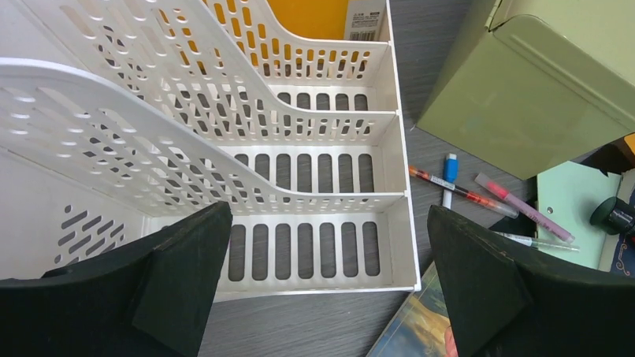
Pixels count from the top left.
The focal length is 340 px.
Determine whether the book at (416, 335) is positioned to the right of the gripper in the frame. True or false? True.
